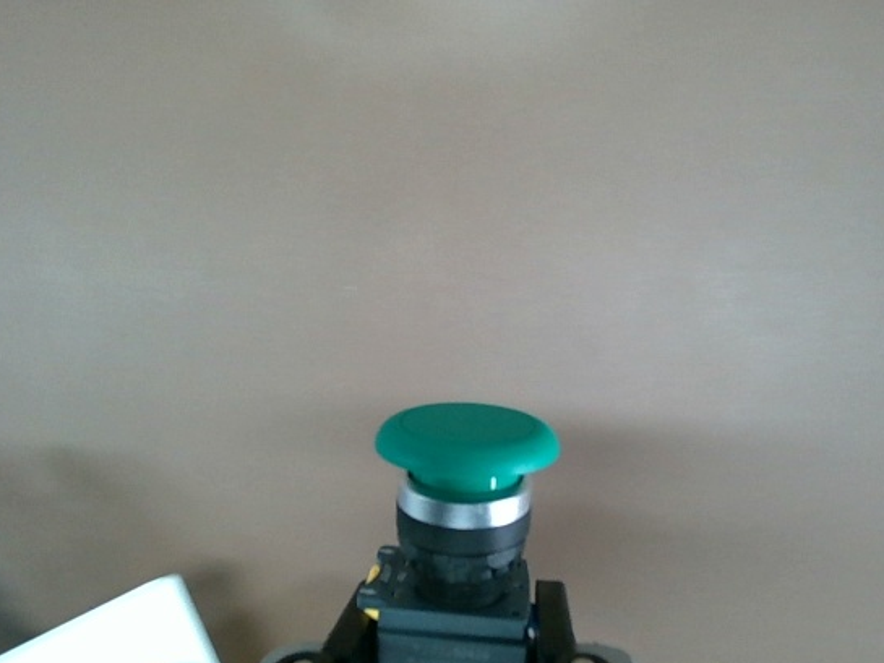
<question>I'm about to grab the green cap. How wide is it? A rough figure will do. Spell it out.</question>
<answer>four centimetres</answer>
